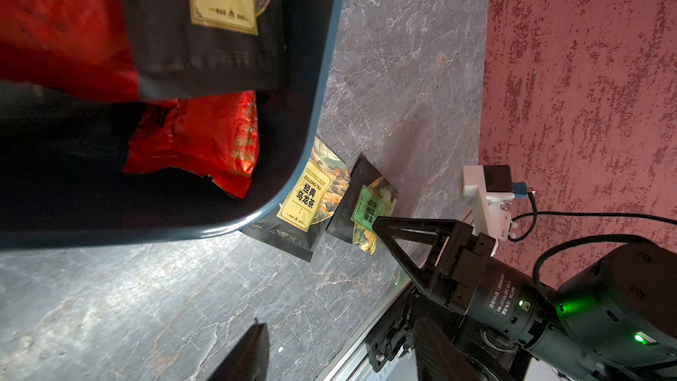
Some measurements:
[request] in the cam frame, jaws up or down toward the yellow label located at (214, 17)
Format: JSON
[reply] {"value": "up"}
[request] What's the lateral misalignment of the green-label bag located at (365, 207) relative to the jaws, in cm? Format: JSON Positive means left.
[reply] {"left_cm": -2.5}
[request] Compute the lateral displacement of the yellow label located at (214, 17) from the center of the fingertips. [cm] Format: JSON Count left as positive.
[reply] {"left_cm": 4.5}
